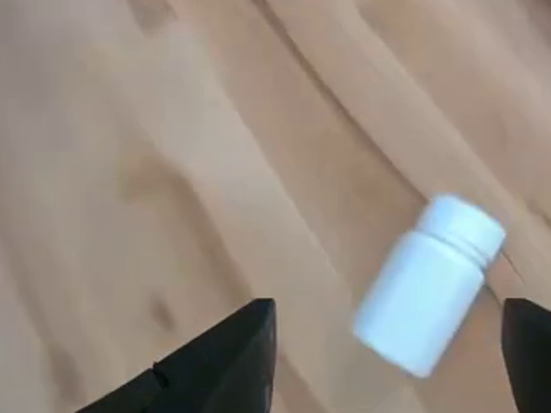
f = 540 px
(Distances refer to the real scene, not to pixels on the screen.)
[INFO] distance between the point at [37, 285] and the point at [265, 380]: 11.7 inches.
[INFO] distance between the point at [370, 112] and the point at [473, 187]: 2.8 inches.
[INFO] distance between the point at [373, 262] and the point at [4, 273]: 9.6 inches.
